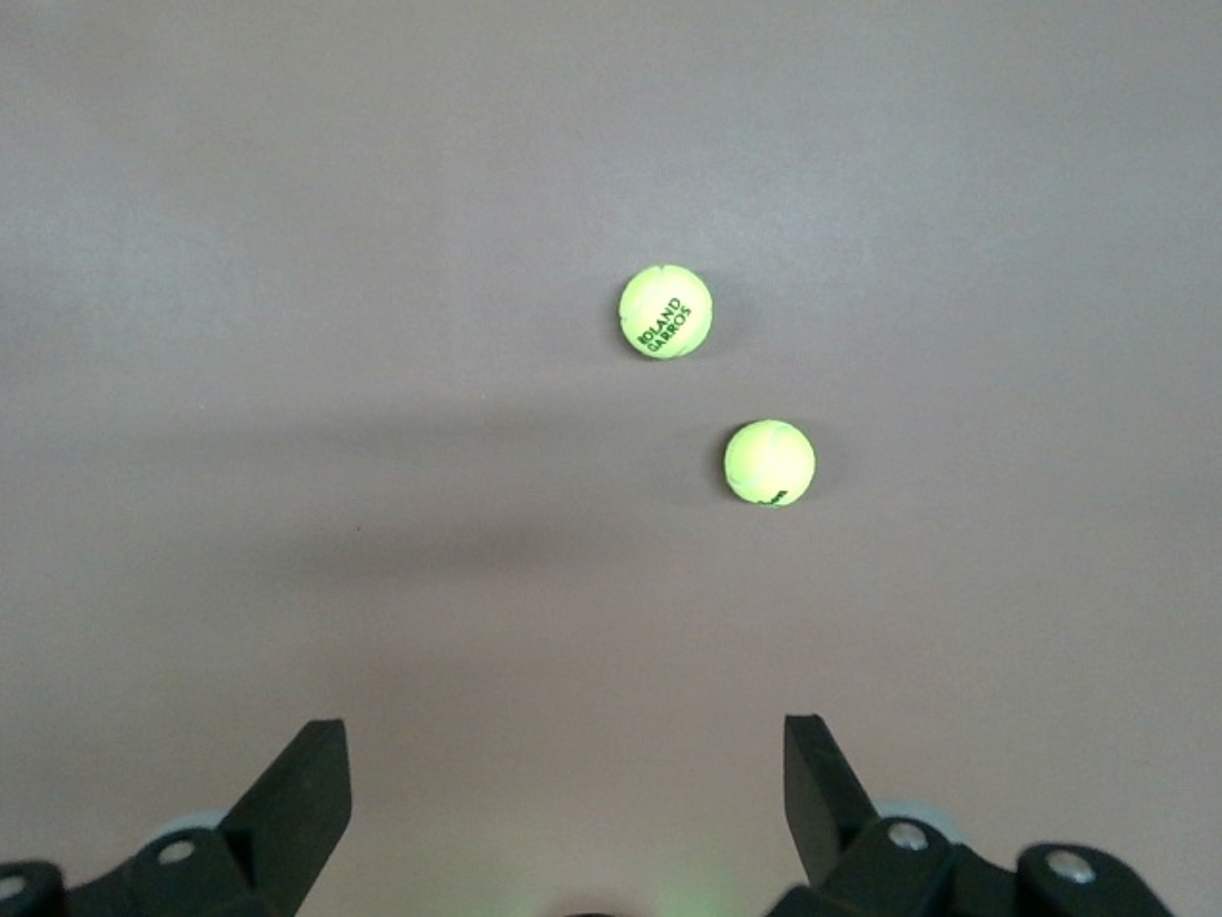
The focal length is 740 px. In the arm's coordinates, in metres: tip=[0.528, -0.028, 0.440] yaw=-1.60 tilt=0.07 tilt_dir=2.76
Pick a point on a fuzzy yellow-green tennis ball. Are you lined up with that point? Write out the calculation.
Fuzzy yellow-green tennis ball: pixel (669, 300)
Spot straight below the gripper: (610, 432)
Error right in the image ≈ 0.044 m
Error up in the image ≈ 0.103 m
Image right, in the arm's axes = (cos(yaw), sin(yaw)) = (cos(-1.60), sin(-1.60)) = (-0.029, -1.000)
Image up, in the arm's axes = (-sin(yaw), cos(yaw)) = (1.000, -0.029)
Move = error right * image right + error up * image up = 0.044 * (-0.029, -1.000) + 0.103 * (1.000, -0.029) = (0.102, -0.047) m
New position = tip + move = (0.528, -0.028) + (0.102, -0.047) = (0.630, -0.075) m
Distance to move = sqrt(0.102^2 + (-0.047)^2) = 0.112 m
Lined up (within 0.02 m)? 0.112 >= 0.02, so no
